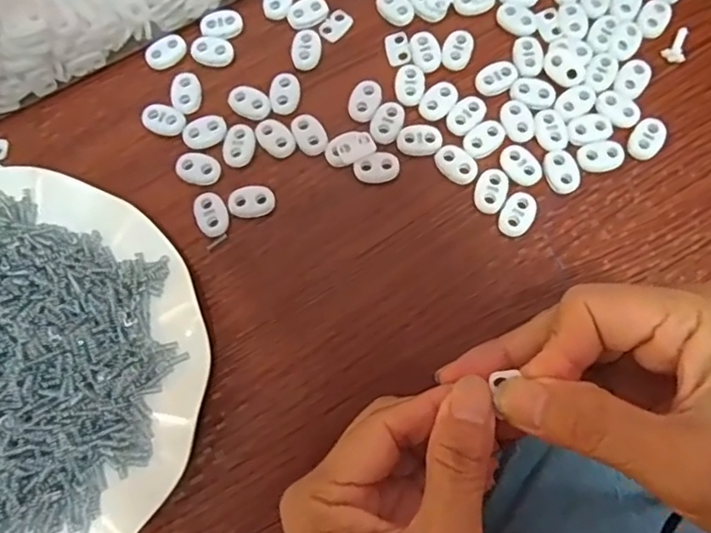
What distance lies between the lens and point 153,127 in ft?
1.015

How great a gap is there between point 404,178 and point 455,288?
0.061m

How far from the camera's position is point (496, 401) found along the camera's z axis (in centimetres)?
21.1

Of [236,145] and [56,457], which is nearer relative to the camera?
[56,457]

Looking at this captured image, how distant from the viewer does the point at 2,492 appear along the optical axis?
0.251 metres

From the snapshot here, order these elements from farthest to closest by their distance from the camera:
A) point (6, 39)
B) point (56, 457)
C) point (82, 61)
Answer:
point (82, 61) > point (6, 39) > point (56, 457)

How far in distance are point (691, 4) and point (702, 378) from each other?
228 millimetres

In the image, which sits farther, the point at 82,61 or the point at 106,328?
the point at 82,61

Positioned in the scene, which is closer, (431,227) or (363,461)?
(363,461)

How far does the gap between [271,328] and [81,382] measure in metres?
0.086

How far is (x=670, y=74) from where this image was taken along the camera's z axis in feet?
1.014

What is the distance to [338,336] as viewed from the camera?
28.3 centimetres

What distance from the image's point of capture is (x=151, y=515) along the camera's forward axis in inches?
9.63

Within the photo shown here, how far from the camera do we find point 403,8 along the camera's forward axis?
31.9 cm

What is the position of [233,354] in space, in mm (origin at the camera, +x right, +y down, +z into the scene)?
(-58, 41, 283)

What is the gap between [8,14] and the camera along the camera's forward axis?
0.905 feet

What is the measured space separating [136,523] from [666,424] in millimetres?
202

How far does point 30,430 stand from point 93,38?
0.626 feet

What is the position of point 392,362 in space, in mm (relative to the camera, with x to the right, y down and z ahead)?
(17, 45, 279)

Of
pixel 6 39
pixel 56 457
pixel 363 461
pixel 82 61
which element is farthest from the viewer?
pixel 82 61

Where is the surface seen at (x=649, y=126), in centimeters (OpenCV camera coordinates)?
(14.6, -7.0, 29.6)

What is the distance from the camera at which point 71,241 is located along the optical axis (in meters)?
0.279

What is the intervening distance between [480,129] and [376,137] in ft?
0.172
